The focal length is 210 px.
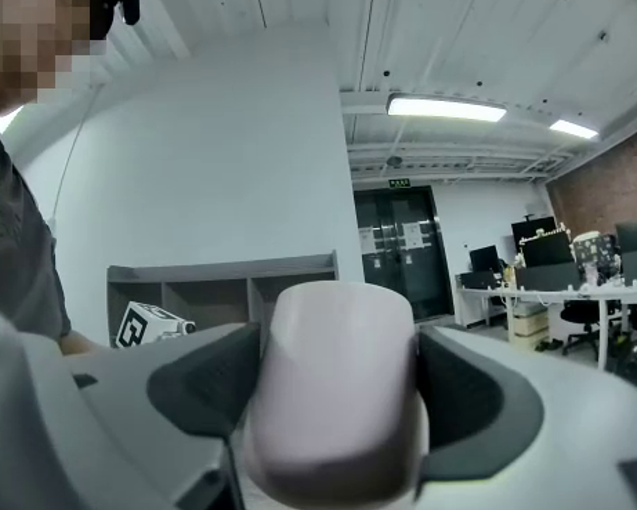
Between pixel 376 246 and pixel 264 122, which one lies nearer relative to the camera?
pixel 264 122

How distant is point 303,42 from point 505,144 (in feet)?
10.643

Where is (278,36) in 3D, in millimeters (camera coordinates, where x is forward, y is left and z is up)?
(894, 291, 1359)

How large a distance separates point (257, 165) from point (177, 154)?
44.2 cm

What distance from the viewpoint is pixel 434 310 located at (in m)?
3.290

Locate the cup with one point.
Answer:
(335, 391)

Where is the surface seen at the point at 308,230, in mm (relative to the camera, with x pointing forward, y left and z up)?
(770, 36, 92)

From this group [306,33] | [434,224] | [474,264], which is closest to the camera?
[306,33]

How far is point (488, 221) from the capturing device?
328.7cm

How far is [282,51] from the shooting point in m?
0.876

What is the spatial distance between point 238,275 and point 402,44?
1948 millimetres

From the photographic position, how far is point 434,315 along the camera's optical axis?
10.753ft

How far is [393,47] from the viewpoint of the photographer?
1.090 metres

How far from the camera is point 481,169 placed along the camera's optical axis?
2.970 m

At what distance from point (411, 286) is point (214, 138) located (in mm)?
3438

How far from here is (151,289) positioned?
2.305ft

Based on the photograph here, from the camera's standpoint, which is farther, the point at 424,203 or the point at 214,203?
the point at 424,203

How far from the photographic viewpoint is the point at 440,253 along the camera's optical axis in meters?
3.357
